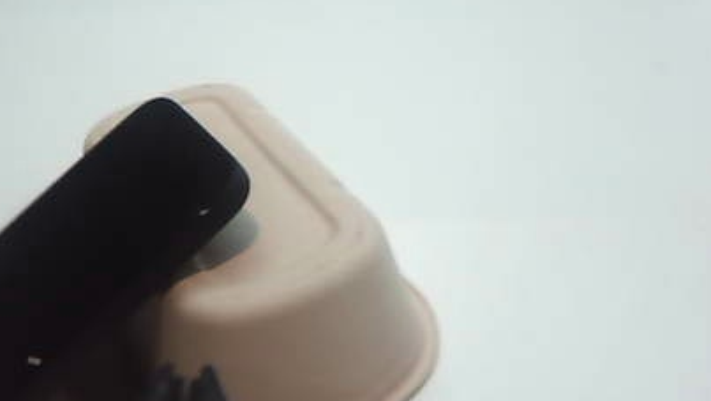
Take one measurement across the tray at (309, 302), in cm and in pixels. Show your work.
Real size ≈ 8.8 cm
Opposite edges: (164, 361), (349, 191)
Size in pixels = √((349 − 164)² + (361 − 191)²) = 251 px
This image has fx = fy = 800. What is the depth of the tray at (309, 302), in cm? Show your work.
Distance = focal length × real size / size in pixels = 800 × 8.8 / 251 = 28.0 cm
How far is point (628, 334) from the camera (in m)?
0.29
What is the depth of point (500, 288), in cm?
31.6
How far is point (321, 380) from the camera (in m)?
0.26
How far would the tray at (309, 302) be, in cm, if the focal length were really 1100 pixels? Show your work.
Distance = focal length × real size / size in pixels = 1100 × 8.8 / 251 = 38.6 cm
